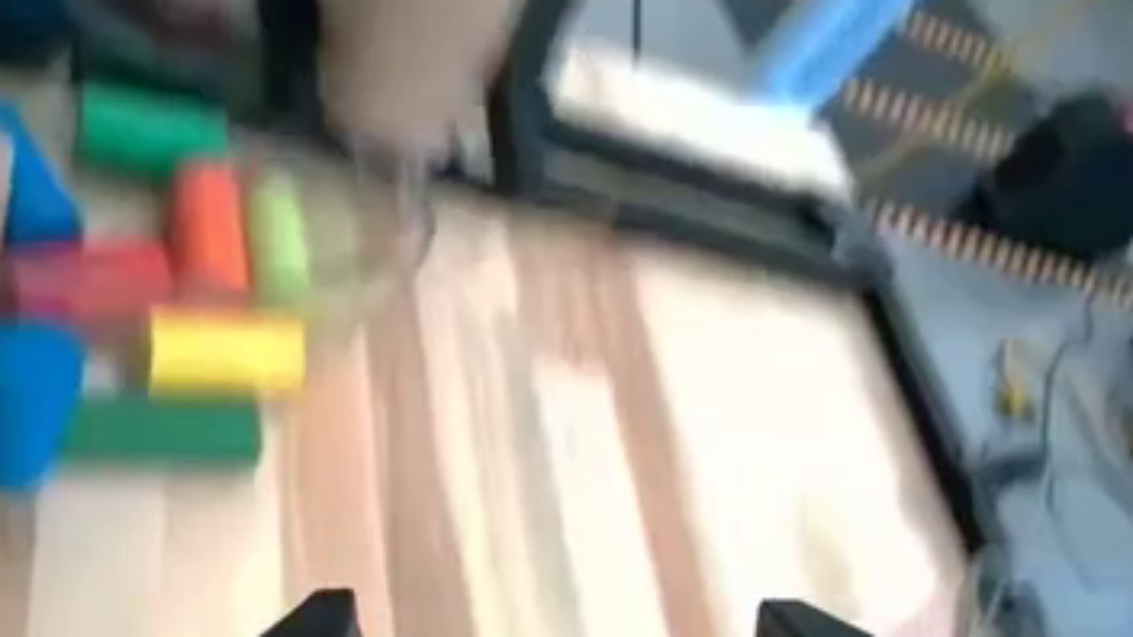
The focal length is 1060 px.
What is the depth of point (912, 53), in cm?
336.2
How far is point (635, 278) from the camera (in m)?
0.60
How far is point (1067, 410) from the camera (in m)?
2.62
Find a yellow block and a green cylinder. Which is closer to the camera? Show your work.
Yellow block: pixel (223, 355), depth ≈ 39.9 cm
Green cylinder: pixel (146, 130), depth ≈ 44.3 cm
Comparison: 39.9 < 44.3
Closer to the camera: yellow block
